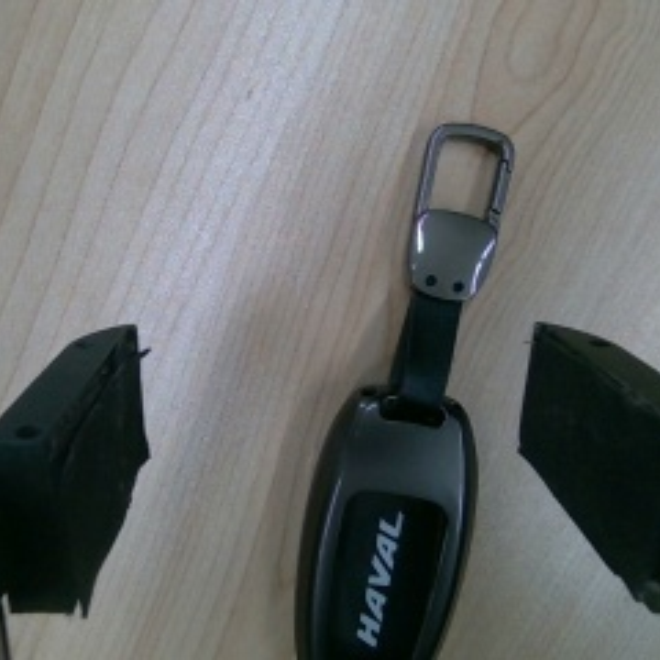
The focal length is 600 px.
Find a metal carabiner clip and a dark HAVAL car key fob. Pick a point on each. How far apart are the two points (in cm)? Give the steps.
Metal carabiner clip: at (452, 237), depth ≈ 14.3 cm
Dark HAVAL car key fob: at (391, 488), depth ≈ 14.3 cm
Difference across the image ≈ 6.2 cm
Depth difference = 14.3 − 14.3 = 0.0 cm
Total distance = √(difference across the image² + depth difference²) = √(6.2² + 0.0²) = 6.2 cm
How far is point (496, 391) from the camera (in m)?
0.156
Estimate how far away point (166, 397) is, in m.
0.162
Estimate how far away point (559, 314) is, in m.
0.152
